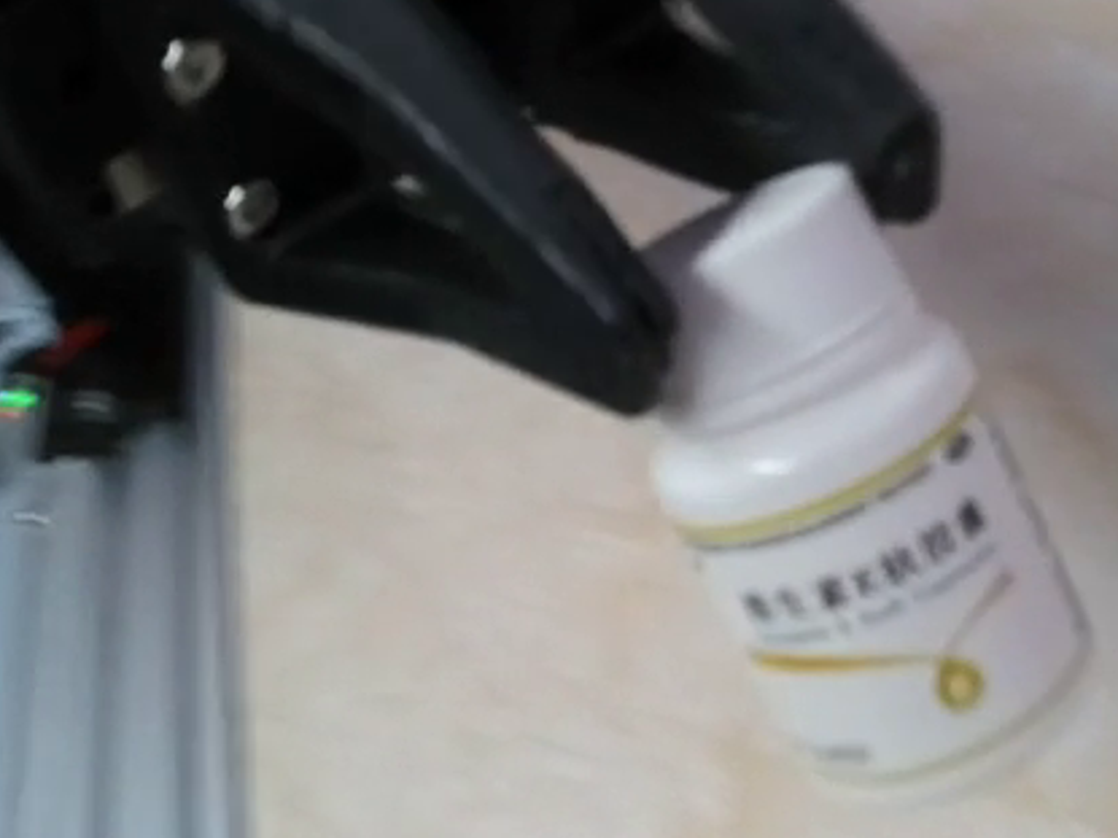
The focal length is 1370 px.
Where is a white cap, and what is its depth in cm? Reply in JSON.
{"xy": [782, 273], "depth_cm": 11.3}
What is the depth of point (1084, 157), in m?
0.40
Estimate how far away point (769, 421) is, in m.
0.11
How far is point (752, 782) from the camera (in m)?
0.29
